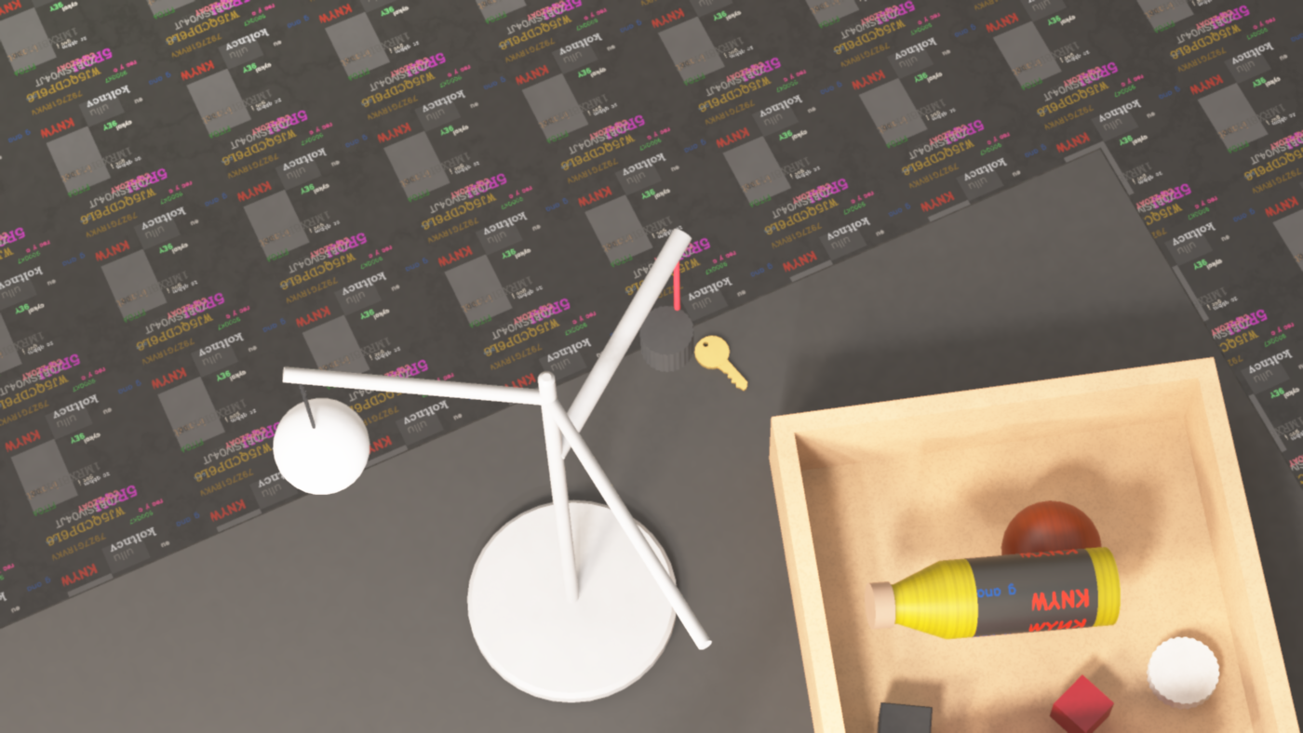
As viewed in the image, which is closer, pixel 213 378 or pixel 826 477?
pixel 826 477

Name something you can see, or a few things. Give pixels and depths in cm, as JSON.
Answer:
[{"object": "bottle", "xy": [1001, 594], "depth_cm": 202.2}, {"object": "key", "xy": [718, 359], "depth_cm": 220.5}]

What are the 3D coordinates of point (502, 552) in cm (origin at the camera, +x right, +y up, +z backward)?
(-10.1, -12.6, -213.9)

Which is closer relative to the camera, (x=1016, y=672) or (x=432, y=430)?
(x=1016, y=672)

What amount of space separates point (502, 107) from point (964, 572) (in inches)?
52.50

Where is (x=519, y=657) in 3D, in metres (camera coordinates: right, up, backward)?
(-0.088, -0.194, -2.110)

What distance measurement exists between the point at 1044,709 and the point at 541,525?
360 mm

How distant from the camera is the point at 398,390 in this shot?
70.41 inches

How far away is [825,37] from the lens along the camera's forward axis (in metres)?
3.27

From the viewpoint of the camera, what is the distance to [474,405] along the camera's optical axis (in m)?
3.12

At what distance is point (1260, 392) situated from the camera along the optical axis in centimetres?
311.0

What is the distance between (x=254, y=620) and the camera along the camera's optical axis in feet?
7.01

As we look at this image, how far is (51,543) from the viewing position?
120.73 inches

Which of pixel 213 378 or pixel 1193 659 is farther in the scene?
pixel 213 378

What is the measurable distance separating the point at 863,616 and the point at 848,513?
7.4 centimetres

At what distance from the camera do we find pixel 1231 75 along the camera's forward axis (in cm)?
325.0

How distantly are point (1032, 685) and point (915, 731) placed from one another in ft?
0.32

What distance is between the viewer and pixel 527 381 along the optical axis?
10.257ft
